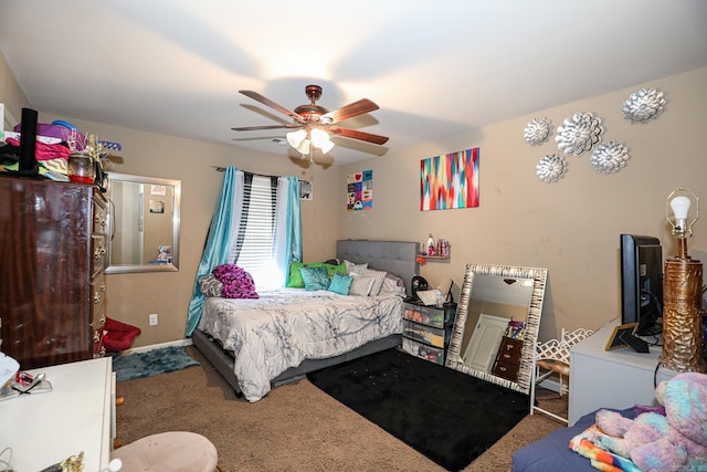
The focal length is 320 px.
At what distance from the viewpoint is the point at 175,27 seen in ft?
5.96

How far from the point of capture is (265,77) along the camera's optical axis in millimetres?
2381

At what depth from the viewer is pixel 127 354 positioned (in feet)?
11.6

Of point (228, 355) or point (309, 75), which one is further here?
point (228, 355)

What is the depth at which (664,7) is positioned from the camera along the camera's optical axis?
1.62 meters

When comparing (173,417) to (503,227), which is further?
(503,227)

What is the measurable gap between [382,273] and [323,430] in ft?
6.93

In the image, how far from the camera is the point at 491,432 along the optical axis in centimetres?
220

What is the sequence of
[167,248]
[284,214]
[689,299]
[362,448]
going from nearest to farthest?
[689,299] → [362,448] → [167,248] → [284,214]

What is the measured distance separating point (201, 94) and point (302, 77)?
93cm

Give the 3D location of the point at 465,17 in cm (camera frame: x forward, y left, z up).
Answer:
(171, -60, 116)

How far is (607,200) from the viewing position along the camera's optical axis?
264 cm

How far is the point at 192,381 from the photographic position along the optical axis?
9.68 ft

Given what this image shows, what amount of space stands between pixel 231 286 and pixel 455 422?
2.59 meters

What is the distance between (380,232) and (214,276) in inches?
87.5

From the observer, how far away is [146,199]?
369 centimetres

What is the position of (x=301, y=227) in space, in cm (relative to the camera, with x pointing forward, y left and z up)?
(481, 78, 13)

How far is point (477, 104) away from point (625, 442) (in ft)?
8.37

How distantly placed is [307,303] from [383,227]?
1.68m

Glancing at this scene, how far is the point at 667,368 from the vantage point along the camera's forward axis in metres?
1.41

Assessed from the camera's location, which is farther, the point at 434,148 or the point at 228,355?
the point at 434,148

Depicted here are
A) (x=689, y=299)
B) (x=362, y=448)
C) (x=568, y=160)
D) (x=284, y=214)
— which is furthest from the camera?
(x=284, y=214)

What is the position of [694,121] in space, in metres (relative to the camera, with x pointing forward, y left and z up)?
(2.25, -2.38, 0.80)
